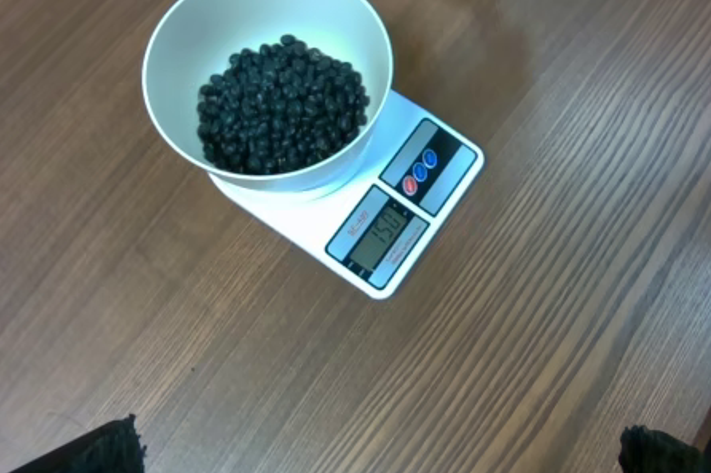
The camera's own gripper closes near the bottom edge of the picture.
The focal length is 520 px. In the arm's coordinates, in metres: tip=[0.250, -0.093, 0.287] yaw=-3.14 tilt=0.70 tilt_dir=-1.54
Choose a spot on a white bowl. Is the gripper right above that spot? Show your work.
White bowl: at (235, 15)
Where the gripper would land: (400, 412)
Gap right in the picture ~ -0.129 m
Gap up in the picture ~ 0.288 m
Picture right, in the arm's axes = (cos(yaw), sin(yaw)) = (cos(-3.14), sin(-3.14)) = (-1.000, -0.002)
Picture up, in the arm's axes = (-sin(yaw), cos(yaw)) = (0.002, -1.000)
Move = gap right * picture right + gap up * picture up = -0.129 * (-1.000, -0.002) + 0.288 * (0.002, -1.000) = (0.130, -0.288) m
Target = tip + move = (0.250, -0.093) + (0.130, -0.288) = (0.380, -0.381) m
Distance to move = sqrt(0.130**2 + (-0.288)**2) = 0.316 m
Lined up (within 0.02 m)? 0.316 >= 0.02, so no
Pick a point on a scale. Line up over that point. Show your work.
Scale: at (365, 225)
Where the gripper would land: (400, 412)
Gap right in the picture ~ -0.029 m
Gap up in the picture ~ 0.141 m
Picture right, in the arm's axes = (cos(yaw), sin(yaw)) = (cos(-3.14), sin(-3.14)) = (-1.000, -0.002)
Picture up, in the arm's axes = (-sin(yaw), cos(yaw)) = (0.002, -1.000)
Move = gap right * picture right + gap up * picture up = -0.029 * (-1.000, -0.002) + 0.141 * (0.002, -1.000) = (0.029, -0.141) m
Target = tip + move = (0.250, -0.093) + (0.029, -0.141) = (0.279, -0.234) m
Distance to move = sqrt(0.029**2 + (-0.141)**2) = 0.144 m
Already lined up (within 0.02 m)? 0.144 >= 0.02, so no
